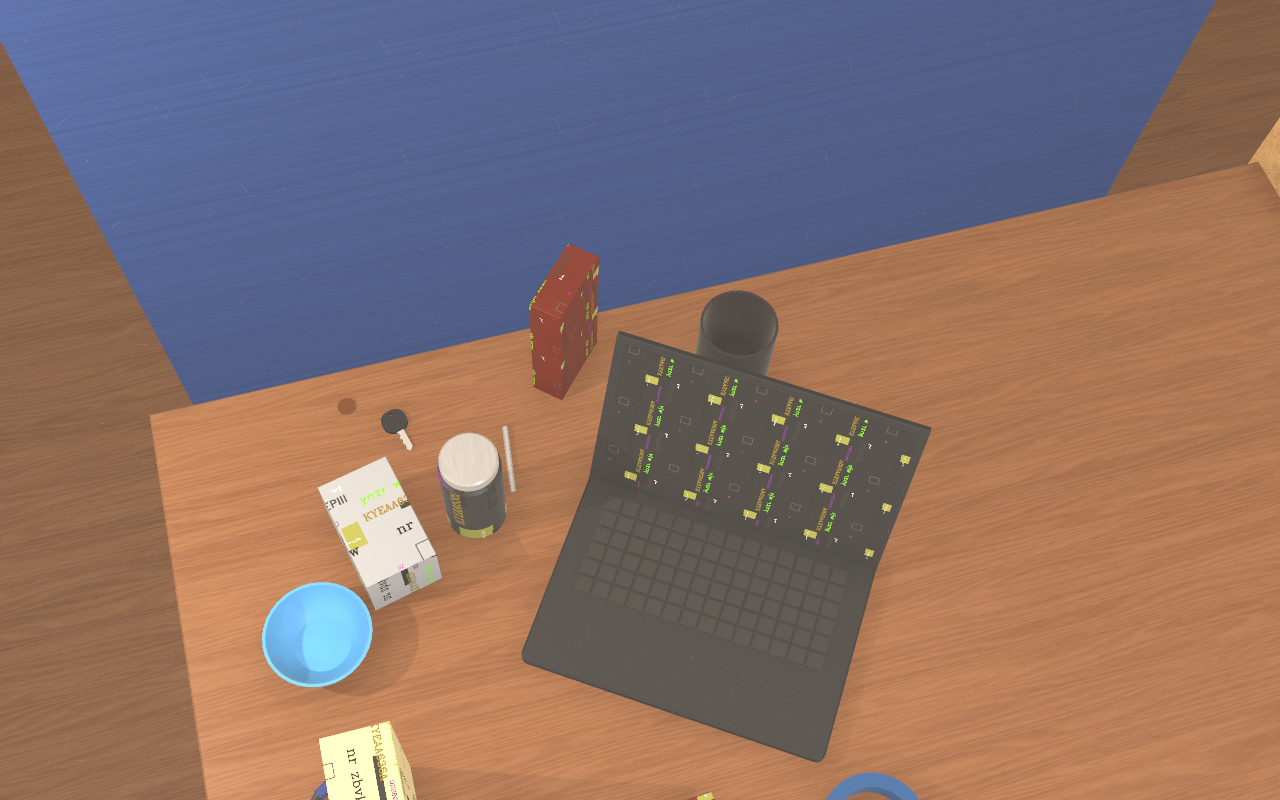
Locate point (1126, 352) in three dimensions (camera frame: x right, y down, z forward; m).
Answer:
(0.557, -0.054, 1.613)

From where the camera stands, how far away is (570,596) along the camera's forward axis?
143.9cm

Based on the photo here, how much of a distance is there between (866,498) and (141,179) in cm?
83.6

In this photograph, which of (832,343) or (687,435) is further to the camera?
(832,343)

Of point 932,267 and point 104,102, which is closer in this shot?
point 104,102

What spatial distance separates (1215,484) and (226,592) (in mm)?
1061

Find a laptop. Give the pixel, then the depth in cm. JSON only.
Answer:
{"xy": [724, 546], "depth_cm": 147.1}

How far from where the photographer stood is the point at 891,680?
1.424 m

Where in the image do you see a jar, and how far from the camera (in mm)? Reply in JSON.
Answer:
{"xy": [472, 485], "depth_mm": 1358}

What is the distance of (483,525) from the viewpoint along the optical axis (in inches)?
56.81

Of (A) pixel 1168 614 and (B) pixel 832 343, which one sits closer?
(A) pixel 1168 614

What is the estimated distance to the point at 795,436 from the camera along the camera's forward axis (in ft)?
4.565

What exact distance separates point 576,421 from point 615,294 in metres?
0.488

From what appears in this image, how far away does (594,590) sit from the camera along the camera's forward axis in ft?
4.732

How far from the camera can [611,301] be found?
2.014 m

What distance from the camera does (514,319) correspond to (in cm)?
198.2

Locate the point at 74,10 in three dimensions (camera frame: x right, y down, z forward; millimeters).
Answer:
(-515, -355, 1285)

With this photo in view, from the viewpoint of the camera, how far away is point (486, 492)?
4.519ft

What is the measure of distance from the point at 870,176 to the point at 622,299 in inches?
15.27
